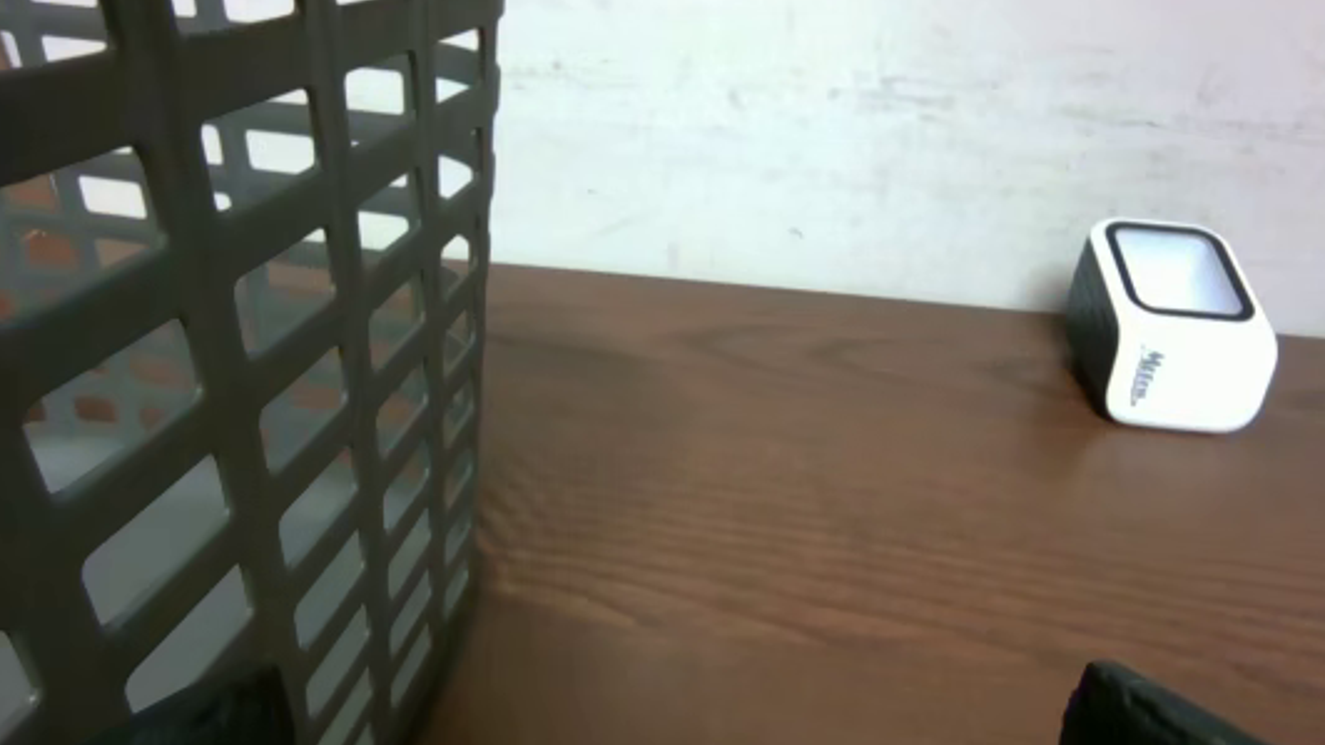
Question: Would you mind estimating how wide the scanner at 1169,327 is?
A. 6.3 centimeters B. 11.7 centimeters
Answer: B. 11.7 centimeters

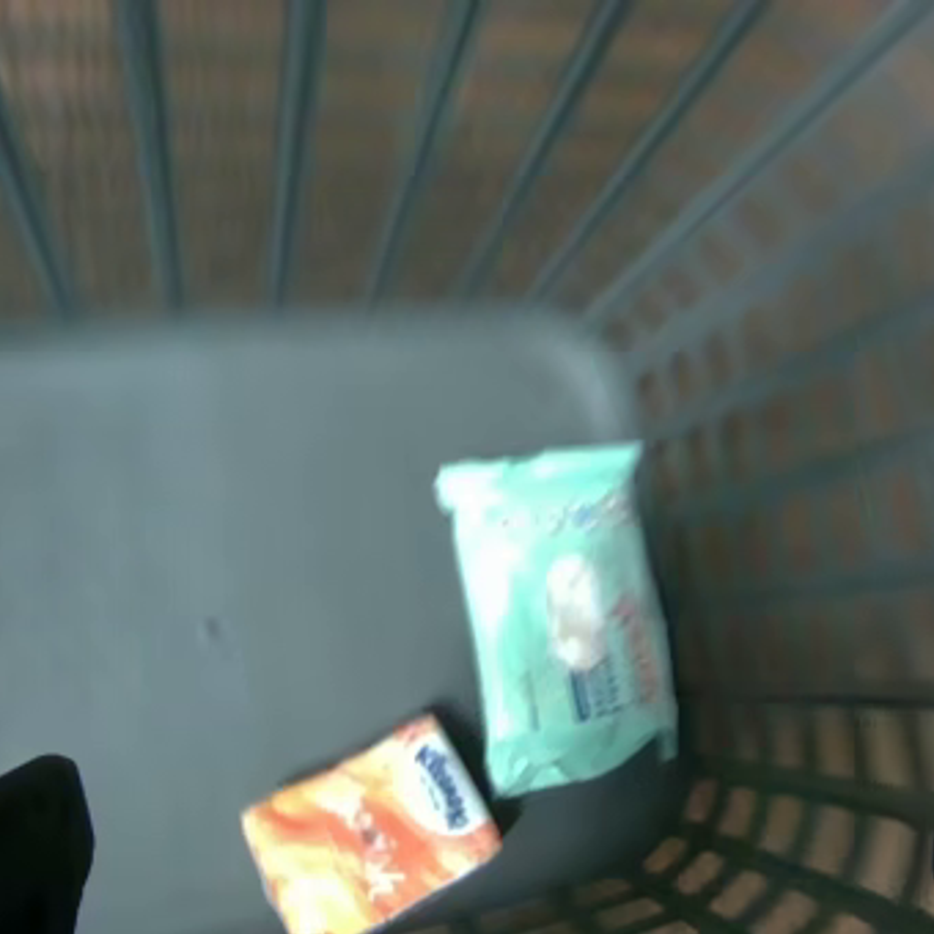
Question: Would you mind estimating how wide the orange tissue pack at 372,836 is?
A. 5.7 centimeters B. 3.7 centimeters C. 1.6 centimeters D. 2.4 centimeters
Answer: A. 5.7 centimeters

